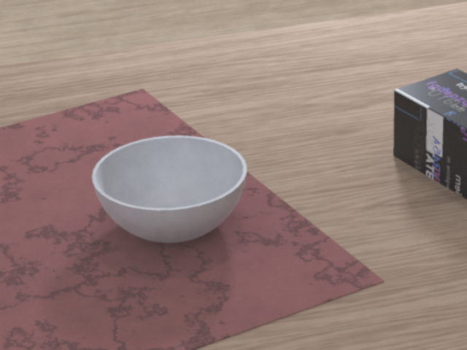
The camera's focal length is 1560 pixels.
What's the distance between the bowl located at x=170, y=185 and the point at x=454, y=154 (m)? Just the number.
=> 0.25
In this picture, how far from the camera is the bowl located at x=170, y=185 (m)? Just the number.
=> 1.37
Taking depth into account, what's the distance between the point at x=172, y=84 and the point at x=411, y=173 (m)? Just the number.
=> 0.30
